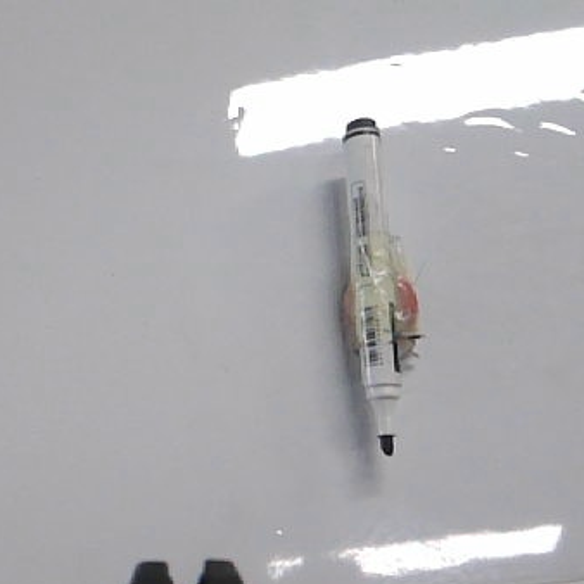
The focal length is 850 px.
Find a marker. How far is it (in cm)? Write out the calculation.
Location: (374, 268)
Edges: (365, 118), (384, 452)
Span in pixels = √((384 − 365)² + (452 − 118)²) = 335 px
Real span ≈ 13.6 cm
Distance from the camera = focal length × real span / span in pixels = 850 × 13.6 / 335 = 34.5 cm
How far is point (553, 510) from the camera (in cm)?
33.1
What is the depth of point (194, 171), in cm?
37.1
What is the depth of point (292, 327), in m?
0.352
